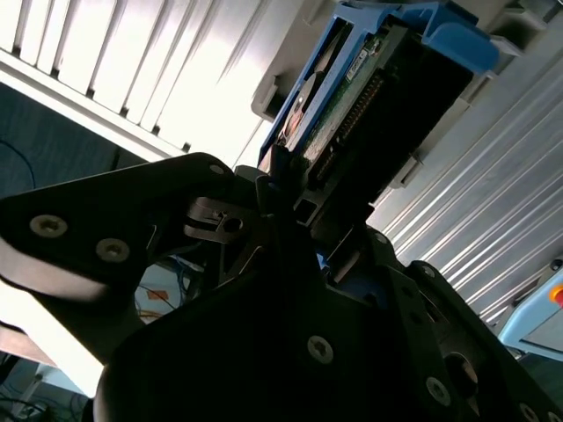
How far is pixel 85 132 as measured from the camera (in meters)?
1.252

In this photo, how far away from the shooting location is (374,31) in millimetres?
126

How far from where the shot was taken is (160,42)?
358 millimetres

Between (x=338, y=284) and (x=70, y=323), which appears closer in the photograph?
(x=70, y=323)

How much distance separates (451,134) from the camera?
1.309ft

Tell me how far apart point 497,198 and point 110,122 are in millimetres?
489

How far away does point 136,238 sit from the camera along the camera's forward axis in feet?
0.257

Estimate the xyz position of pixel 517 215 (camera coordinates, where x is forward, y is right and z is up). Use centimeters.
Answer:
(45.6, 31.3, -0.9)

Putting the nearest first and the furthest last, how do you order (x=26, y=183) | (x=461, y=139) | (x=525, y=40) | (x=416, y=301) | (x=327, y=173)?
(x=416, y=301)
(x=327, y=173)
(x=525, y=40)
(x=461, y=139)
(x=26, y=183)

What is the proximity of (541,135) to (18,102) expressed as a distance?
4.886 ft

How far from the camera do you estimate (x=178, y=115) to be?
39.8 centimetres

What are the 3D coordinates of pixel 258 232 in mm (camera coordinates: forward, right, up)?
(104, -7, -7)

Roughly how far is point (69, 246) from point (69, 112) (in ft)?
1.314

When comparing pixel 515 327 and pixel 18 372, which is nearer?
pixel 515 327

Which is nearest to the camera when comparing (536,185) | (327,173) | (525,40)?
(327,173)

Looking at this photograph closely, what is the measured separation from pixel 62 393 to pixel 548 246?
2462mm

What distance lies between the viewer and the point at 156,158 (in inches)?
16.77

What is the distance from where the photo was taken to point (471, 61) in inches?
3.80

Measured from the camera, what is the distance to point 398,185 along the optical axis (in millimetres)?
407

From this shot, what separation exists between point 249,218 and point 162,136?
0.338m

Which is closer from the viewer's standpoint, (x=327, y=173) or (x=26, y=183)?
(x=327, y=173)

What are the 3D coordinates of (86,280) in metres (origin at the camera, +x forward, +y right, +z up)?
(0.067, -0.038, -0.014)

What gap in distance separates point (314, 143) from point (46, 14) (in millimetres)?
365
